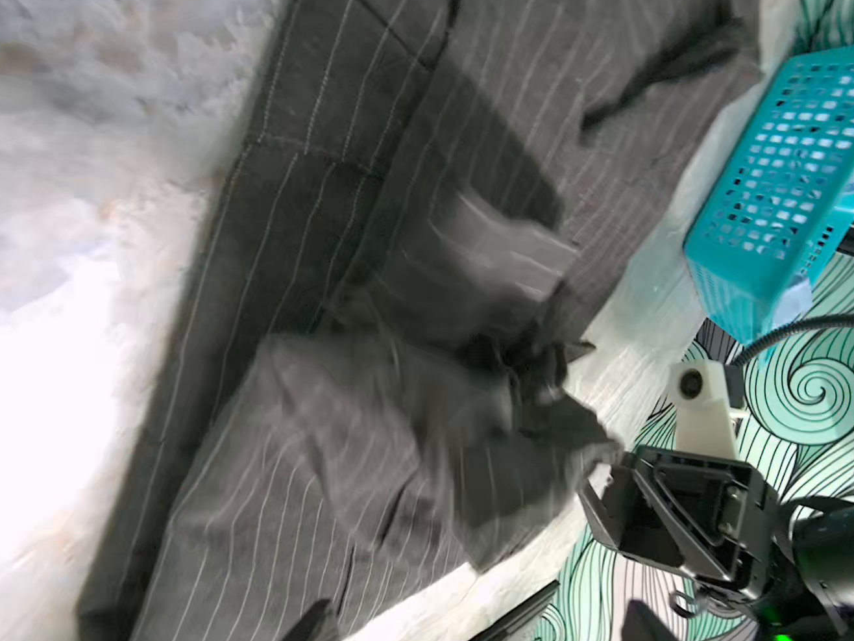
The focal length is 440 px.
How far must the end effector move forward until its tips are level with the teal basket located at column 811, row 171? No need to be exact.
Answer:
Approximately 33 centimeters.
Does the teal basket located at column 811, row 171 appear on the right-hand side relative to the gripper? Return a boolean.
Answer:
True
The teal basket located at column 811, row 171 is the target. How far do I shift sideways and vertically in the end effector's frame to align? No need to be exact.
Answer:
28 centimeters to the right; 6 centimeters up.
